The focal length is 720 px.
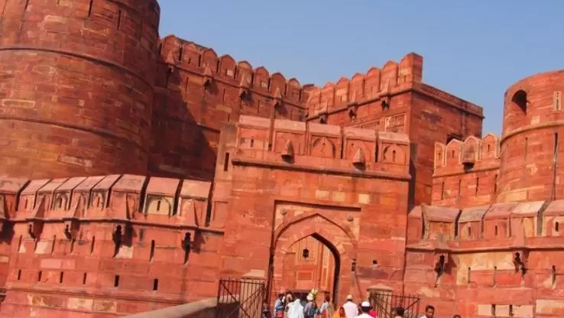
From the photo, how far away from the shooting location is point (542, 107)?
1522 centimetres

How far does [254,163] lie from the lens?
1369 cm

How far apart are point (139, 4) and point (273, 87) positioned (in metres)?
7.69

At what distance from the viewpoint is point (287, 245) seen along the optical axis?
531 inches

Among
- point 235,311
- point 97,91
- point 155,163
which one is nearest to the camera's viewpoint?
point 235,311

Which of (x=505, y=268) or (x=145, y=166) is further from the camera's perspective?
(x=145, y=166)

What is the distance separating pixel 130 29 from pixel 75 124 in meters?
2.94

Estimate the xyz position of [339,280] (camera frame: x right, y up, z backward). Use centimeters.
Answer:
(107, -225, -1327)

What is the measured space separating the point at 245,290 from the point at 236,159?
254 cm

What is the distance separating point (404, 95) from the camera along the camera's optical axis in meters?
22.1

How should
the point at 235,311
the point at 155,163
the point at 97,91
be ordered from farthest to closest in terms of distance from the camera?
the point at 155,163, the point at 97,91, the point at 235,311

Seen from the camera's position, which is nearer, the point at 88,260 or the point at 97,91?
the point at 88,260

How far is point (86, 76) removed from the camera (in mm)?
17155

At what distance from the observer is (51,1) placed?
682 inches

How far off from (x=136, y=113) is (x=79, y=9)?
2.77 metres

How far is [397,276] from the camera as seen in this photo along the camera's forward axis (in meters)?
13.3

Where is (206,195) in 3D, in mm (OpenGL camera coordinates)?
(-1416, -688, -13666)

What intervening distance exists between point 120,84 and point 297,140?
5791mm

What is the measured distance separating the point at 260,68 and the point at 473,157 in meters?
8.13

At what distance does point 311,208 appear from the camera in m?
13.7

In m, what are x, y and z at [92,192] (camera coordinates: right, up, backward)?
(-3.62, -0.64, -14.03)

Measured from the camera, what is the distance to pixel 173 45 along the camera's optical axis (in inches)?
897

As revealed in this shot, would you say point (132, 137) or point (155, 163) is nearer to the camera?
point (132, 137)
